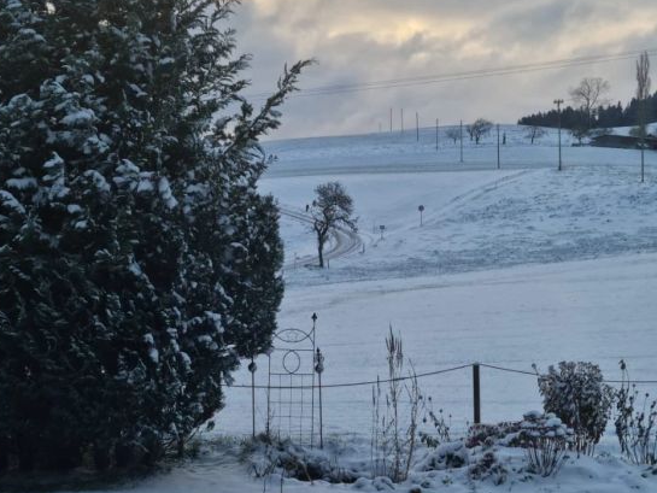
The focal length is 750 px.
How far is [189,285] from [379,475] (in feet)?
8.74

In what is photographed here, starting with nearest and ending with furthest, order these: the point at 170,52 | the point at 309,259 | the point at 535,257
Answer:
the point at 170,52, the point at 535,257, the point at 309,259

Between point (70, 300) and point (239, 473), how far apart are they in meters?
2.54

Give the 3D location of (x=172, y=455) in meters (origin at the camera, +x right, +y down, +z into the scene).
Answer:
(-1.75, 2.35, 8.52)

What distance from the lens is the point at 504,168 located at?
75.8 meters

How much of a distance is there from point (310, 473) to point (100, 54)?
4.70 meters

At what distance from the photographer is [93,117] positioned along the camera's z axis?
22.7 ft

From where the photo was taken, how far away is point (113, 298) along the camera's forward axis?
6.73 m

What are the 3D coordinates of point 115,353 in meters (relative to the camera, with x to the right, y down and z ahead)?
(-1.94, 0.98, 6.90)

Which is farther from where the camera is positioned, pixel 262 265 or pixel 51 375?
pixel 262 265

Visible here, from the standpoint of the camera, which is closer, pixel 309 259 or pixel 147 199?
pixel 147 199

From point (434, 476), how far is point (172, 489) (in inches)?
95.4

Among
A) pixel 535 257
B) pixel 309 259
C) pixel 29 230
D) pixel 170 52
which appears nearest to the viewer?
pixel 29 230

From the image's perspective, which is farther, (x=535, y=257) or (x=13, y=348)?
(x=535, y=257)

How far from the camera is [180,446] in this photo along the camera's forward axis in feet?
27.4

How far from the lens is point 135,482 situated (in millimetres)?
7321

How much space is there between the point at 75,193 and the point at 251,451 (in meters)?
3.53

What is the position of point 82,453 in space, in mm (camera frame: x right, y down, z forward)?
(-2566, 2167, 7909)

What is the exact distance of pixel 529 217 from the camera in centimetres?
4930

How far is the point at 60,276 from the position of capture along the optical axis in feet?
21.7

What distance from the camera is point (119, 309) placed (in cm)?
682

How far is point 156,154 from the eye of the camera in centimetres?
740

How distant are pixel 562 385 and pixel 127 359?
4631 mm
